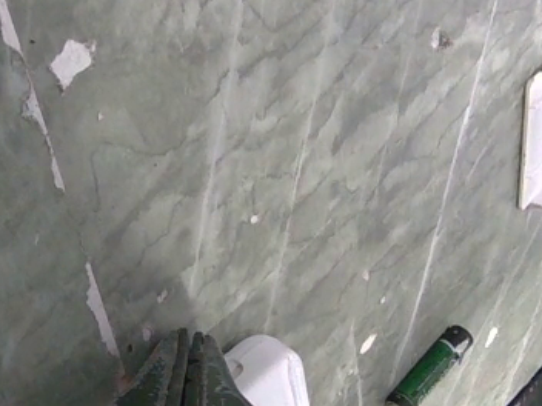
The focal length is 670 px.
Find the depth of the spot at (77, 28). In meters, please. 0.108 m, roughly.
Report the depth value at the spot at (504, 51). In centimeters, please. Close to 21.9 cm.
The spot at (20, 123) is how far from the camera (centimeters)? I'd estimate 10.6 cm.
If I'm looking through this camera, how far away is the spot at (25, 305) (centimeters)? Depth: 11.6 cm.
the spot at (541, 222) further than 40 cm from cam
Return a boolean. False
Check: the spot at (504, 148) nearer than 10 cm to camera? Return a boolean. False
